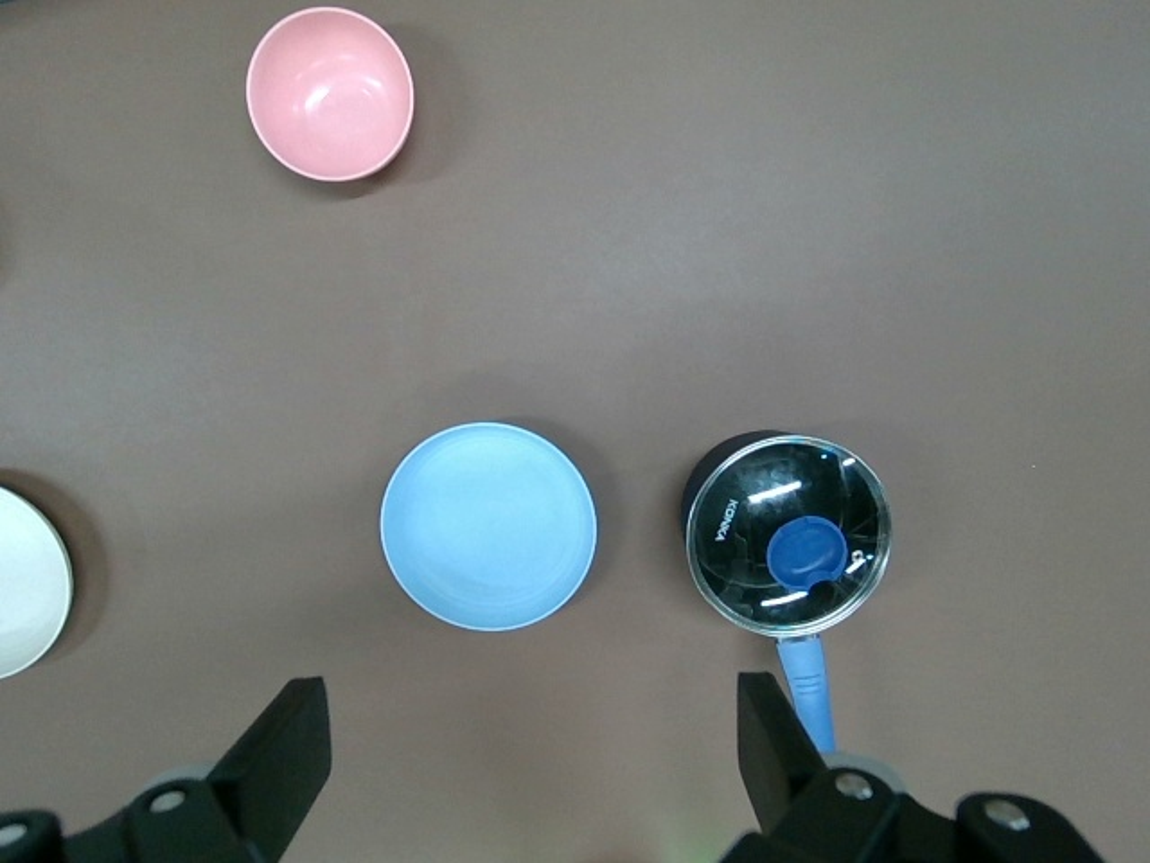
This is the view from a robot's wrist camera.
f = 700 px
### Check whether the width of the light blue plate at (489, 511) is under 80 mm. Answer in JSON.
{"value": false}

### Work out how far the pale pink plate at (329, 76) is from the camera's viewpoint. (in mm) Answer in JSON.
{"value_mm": 591}

